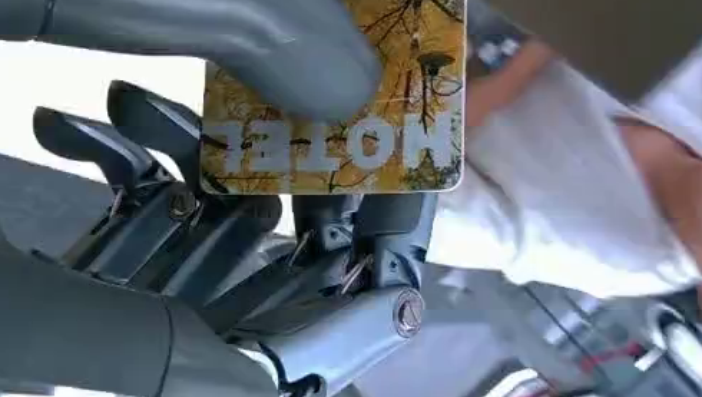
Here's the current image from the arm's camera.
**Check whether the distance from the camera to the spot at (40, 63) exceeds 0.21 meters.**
yep

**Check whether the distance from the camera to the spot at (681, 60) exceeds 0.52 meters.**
nope

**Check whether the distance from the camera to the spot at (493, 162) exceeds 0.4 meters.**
yep

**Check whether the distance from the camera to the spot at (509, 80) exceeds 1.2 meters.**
nope

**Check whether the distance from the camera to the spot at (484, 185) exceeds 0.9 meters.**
nope

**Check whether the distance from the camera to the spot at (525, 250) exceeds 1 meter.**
nope

